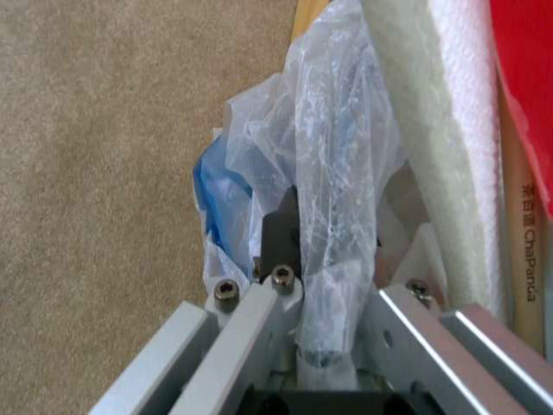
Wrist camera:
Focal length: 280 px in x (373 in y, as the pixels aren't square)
- point [103, 297] distance from viewpoint: 37.8 centimetres.
- point [72, 334] vs point [328, 323] nearer camera: Point [328, 323].
- camera depth of point [37, 199]: 39.3 centimetres.
- camera distance point [32, 101] minus point [293, 346]: 33.8 centimetres.
- point [453, 388] range from camera: 6.4 centimetres.
- est. distance point [103, 297] to point [293, 346]: 37.5 centimetres.
- 3D distance between point [453, 388] and point [328, 323]: 3.7 centimetres.
